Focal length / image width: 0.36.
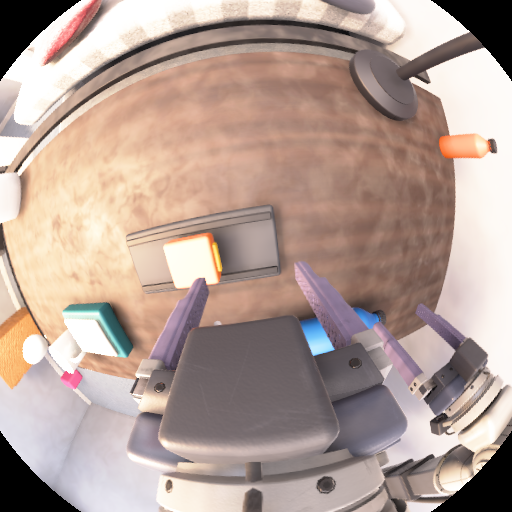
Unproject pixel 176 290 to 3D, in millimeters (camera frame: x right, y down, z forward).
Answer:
(-125, 54, 273)

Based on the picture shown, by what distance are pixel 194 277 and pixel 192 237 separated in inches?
1.88

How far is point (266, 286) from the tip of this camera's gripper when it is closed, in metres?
0.116

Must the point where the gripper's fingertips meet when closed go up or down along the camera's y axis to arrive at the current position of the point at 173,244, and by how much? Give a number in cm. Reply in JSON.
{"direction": "up", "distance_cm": 3.3}

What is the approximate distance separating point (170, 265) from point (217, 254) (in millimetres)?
60

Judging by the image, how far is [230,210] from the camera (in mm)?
239

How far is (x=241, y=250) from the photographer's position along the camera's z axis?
0.245 m

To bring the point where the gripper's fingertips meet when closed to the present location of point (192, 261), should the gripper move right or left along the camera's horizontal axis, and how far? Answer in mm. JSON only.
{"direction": "left", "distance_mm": 69}

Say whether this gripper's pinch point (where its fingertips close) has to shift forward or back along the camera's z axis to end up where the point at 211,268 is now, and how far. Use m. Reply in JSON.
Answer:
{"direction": "forward", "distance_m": 0.045}

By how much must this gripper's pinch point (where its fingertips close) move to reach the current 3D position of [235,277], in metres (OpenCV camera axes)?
(-0.023, 0.009, 0.084)

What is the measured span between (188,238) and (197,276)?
4.6 centimetres

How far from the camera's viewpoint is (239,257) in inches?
9.78

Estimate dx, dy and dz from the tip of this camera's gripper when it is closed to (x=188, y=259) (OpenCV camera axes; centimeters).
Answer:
(-7.4, -1.6, 4.0)

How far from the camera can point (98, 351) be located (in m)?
0.256

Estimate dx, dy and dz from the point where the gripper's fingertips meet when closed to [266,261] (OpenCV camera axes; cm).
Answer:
(1.9, -1.3, 8.5)

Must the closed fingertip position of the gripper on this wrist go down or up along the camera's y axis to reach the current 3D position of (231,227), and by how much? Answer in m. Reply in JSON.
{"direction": "up", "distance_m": 0.056}

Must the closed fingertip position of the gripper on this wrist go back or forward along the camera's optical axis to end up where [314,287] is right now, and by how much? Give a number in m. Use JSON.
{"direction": "back", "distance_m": 0.048}

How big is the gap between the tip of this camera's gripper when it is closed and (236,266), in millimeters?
88

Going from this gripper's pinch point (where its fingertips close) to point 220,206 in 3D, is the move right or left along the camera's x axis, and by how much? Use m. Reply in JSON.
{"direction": "left", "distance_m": 0.042}

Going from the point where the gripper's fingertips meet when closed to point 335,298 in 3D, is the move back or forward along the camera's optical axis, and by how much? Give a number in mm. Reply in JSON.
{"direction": "back", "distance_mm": 66}
